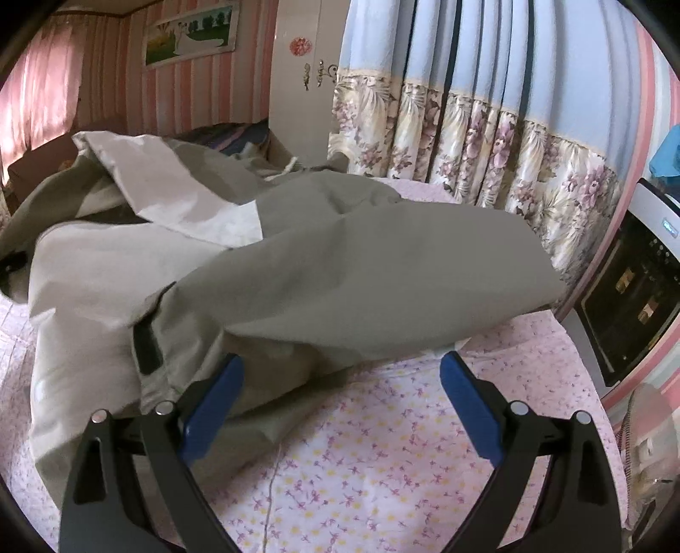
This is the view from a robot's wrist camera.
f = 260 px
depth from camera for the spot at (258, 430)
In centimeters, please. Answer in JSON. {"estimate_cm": 13.3}
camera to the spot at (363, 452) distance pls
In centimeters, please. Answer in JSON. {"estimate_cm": 13.8}
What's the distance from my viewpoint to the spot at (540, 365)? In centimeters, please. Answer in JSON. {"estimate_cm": 18.9}
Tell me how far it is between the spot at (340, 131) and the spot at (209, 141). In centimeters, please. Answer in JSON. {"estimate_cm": 172.2}
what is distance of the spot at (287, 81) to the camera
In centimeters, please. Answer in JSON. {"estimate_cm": 189.8}
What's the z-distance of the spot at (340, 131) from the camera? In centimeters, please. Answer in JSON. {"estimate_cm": 54.3}
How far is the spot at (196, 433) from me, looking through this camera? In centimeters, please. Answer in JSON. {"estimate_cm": 6.2}
